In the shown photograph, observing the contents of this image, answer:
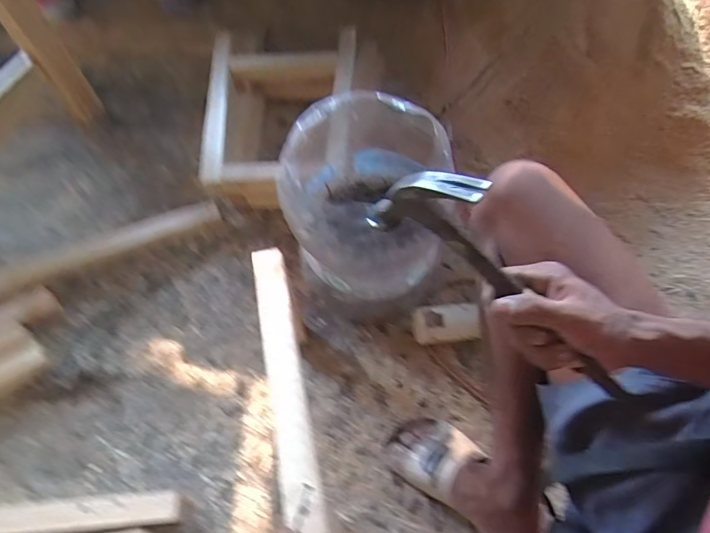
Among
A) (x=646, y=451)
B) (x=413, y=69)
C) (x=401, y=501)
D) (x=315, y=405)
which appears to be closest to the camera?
(x=646, y=451)

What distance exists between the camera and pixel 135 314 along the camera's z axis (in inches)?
33.23

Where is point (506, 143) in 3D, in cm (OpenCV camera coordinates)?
(33.9, -27.5, 99.5)

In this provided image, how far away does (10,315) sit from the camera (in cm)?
81.4

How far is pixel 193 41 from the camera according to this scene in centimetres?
123.3

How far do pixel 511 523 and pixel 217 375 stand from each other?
0.495 metres

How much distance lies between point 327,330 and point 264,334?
244mm

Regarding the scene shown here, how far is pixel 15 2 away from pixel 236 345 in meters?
0.711

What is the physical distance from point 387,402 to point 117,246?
571 millimetres

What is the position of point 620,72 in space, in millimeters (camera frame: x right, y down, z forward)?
(555, -406, 907)

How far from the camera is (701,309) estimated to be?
0.801 metres

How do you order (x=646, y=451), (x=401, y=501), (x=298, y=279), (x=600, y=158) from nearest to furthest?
(x=646, y=451) → (x=401, y=501) → (x=298, y=279) → (x=600, y=158)

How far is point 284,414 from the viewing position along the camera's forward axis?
50.8 cm

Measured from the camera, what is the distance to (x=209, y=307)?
0.838m

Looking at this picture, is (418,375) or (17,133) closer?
(418,375)

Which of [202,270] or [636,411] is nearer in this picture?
[636,411]

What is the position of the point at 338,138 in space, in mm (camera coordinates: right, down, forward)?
(-23, -202, 733)

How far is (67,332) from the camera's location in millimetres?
842

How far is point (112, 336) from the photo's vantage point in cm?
82.4

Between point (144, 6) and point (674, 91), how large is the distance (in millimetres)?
1266

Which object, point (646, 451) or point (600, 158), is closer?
point (646, 451)

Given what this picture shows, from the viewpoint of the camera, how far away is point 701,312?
2.613ft

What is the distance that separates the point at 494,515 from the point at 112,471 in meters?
0.553
